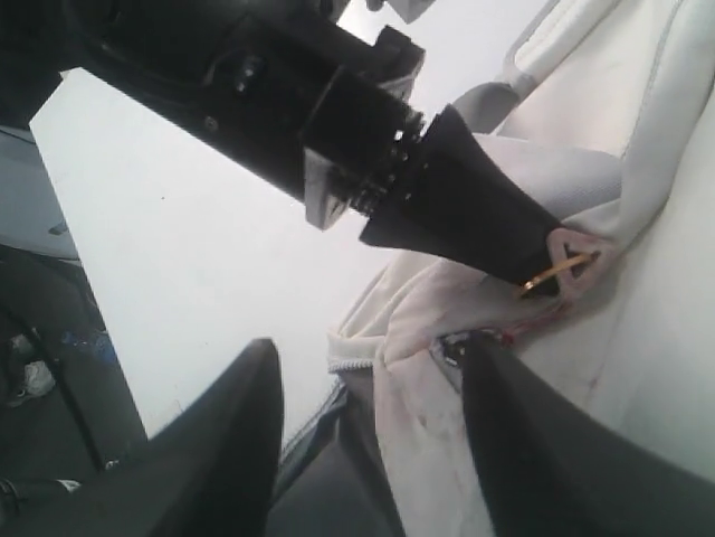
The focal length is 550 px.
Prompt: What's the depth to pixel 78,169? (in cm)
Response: 67.3 cm

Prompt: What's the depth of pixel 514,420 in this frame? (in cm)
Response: 8.4 cm

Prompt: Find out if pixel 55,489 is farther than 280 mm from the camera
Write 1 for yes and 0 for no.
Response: 1

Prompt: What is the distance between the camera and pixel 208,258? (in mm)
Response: 475 mm

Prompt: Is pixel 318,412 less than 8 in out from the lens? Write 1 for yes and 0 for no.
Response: 0

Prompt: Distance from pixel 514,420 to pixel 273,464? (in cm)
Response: 5.2 cm

